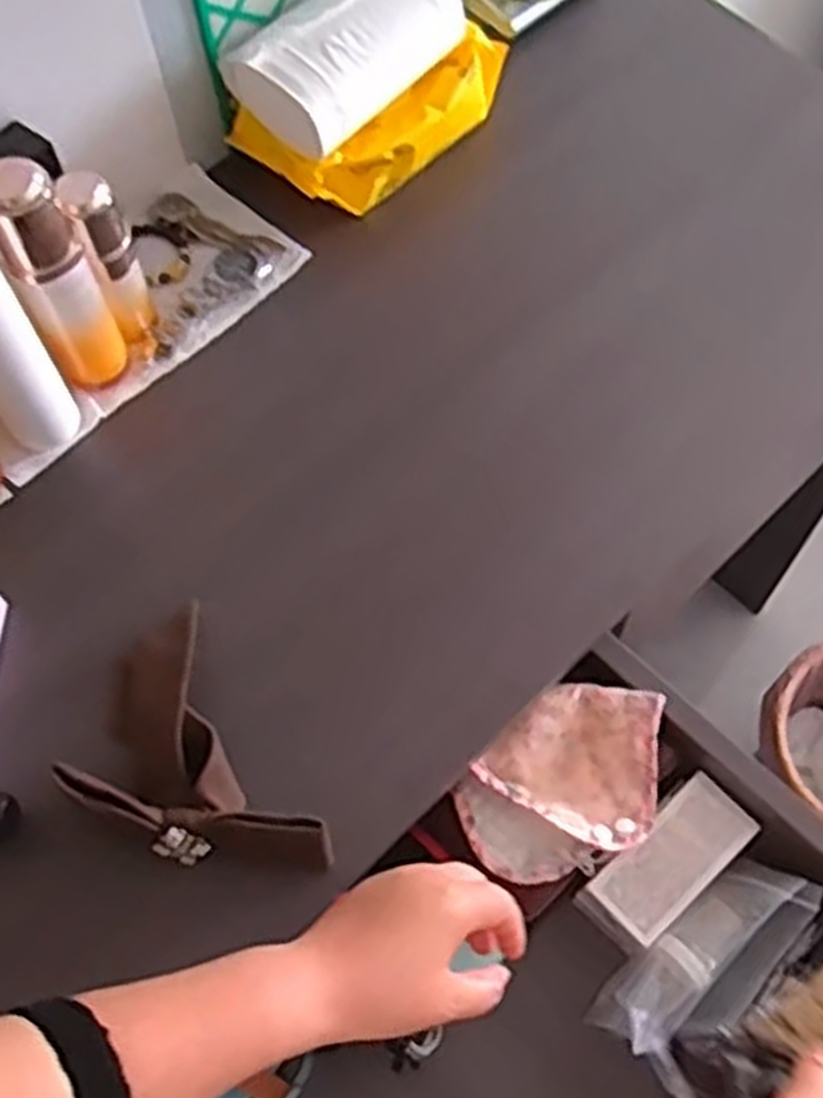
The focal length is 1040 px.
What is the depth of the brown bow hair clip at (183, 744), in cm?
60.2
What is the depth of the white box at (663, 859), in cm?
67.5
